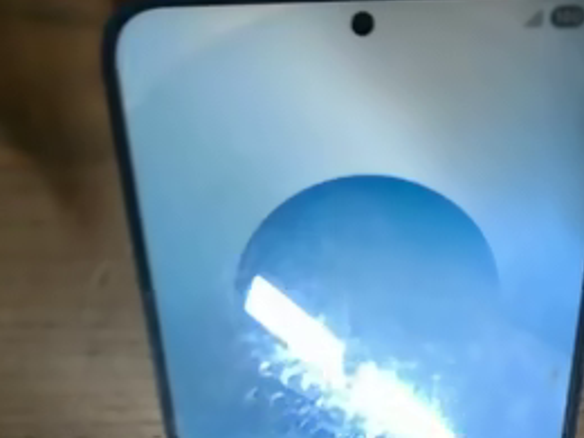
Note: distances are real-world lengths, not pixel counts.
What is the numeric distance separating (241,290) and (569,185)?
0.056 m

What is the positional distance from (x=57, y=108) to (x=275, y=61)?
0.123ft

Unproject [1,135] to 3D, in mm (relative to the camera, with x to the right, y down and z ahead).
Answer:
(-47, -13, 123)

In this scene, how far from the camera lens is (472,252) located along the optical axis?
11.9cm

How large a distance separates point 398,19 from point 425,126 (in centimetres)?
1.6

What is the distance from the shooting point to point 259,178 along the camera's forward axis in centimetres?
11.6

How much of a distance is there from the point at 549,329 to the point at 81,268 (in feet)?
0.273

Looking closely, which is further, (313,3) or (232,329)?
(232,329)

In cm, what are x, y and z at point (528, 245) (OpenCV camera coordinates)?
(3.9, 0.5, 11.8)

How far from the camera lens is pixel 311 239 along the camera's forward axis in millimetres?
119

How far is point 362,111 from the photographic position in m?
0.111

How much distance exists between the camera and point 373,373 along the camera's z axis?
0.423 ft

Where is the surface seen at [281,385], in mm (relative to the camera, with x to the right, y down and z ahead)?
(-2, 30, 131)

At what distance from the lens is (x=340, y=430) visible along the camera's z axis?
134 mm

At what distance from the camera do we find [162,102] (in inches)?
4.44

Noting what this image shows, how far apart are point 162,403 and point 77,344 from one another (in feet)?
0.064

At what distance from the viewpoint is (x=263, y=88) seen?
0.110m

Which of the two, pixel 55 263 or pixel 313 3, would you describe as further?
pixel 55 263

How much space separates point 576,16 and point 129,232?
0.080m

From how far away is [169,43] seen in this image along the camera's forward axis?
109 millimetres
